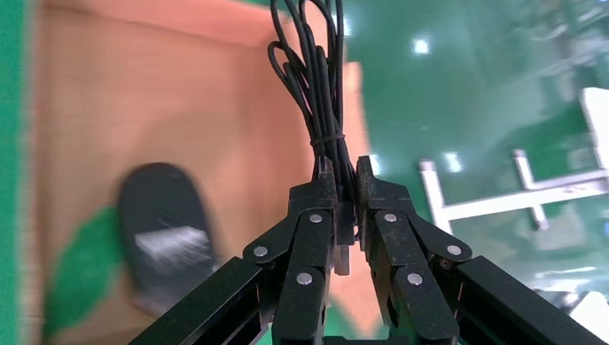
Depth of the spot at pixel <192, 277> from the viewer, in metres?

0.282 metres, roughly.

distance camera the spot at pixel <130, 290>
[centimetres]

27.4 centimetres from the camera.

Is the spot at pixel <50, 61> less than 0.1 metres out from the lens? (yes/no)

no

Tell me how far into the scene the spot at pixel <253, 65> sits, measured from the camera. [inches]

The depth is 15.0 inches.

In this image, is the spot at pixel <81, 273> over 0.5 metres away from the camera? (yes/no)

no

